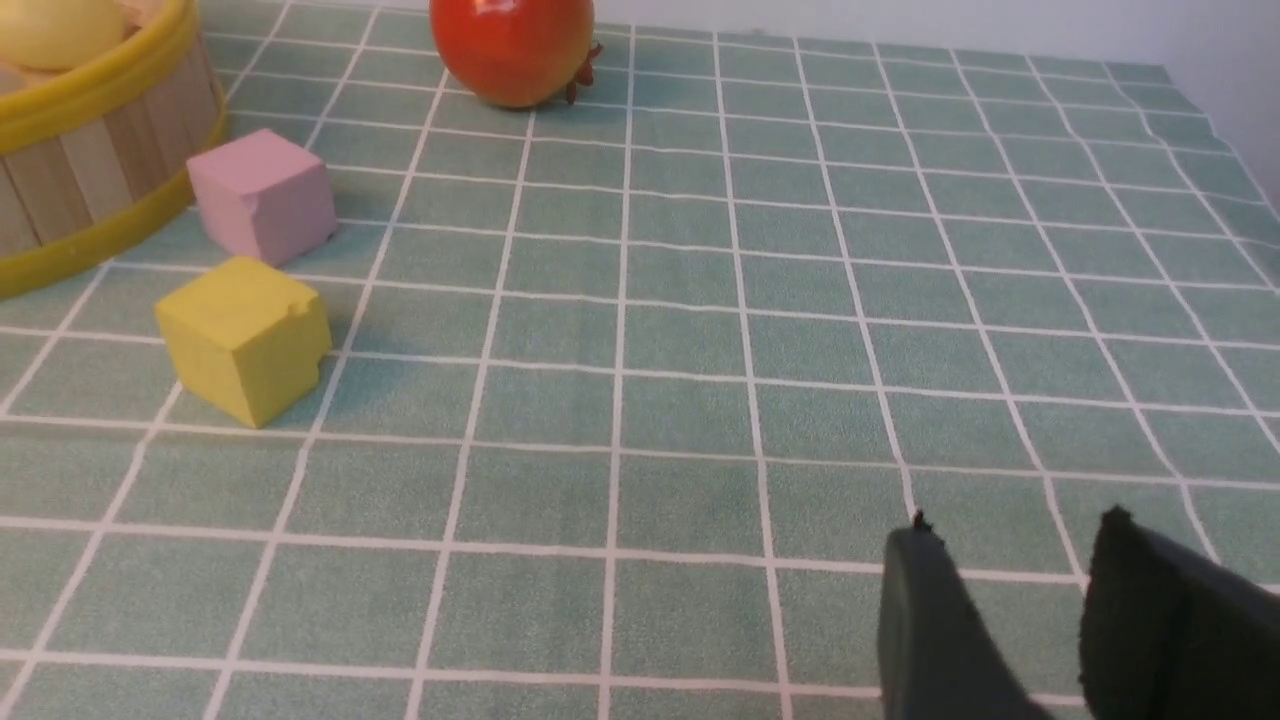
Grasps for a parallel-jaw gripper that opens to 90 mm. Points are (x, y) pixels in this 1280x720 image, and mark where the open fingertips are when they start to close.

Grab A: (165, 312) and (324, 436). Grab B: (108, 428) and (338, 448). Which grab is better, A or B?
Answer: A

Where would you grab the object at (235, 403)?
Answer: [[147, 357], [364, 368]]

